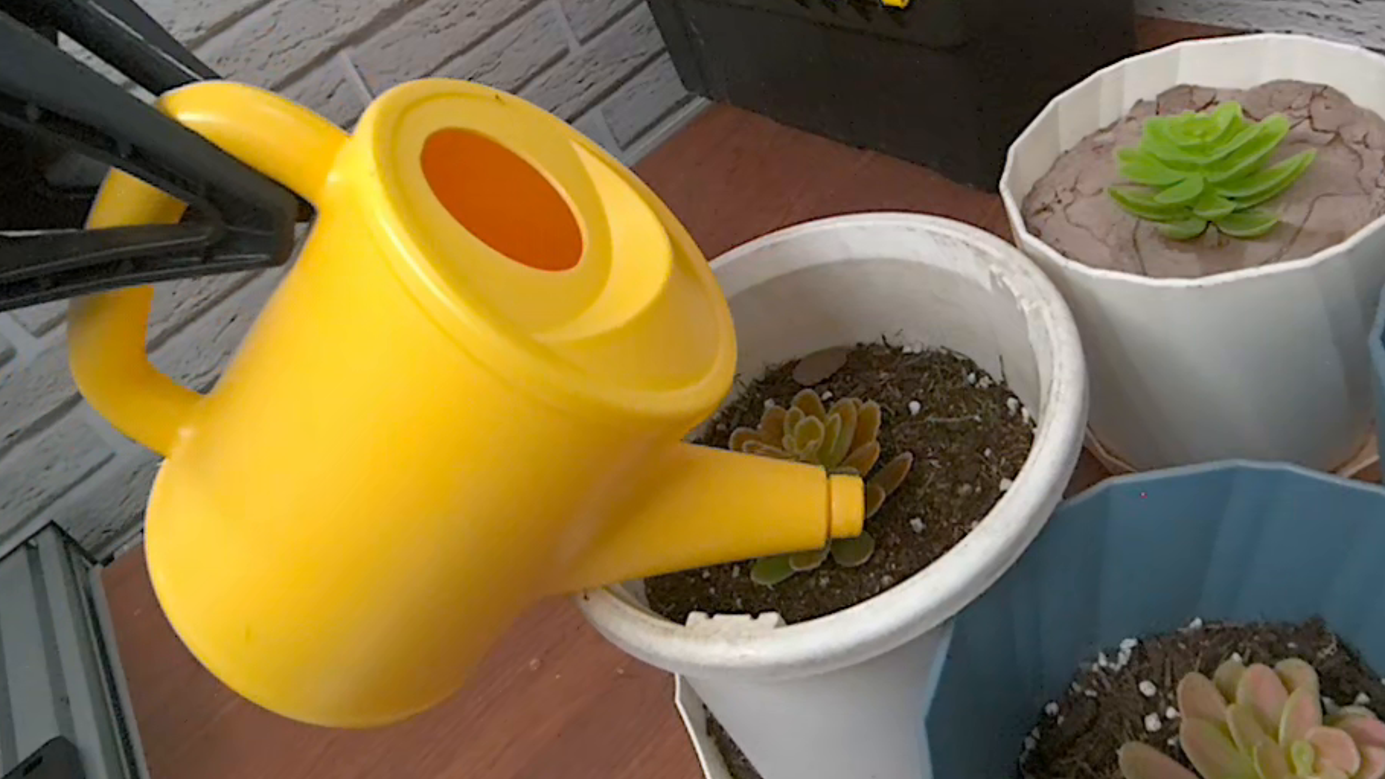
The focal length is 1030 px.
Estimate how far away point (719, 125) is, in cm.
79.2
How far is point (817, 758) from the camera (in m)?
0.309
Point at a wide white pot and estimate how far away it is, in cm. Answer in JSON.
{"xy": [1055, 333], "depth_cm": 28.3}
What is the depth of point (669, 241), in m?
0.245
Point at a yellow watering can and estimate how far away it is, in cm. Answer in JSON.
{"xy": [419, 427], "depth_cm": 19.9}
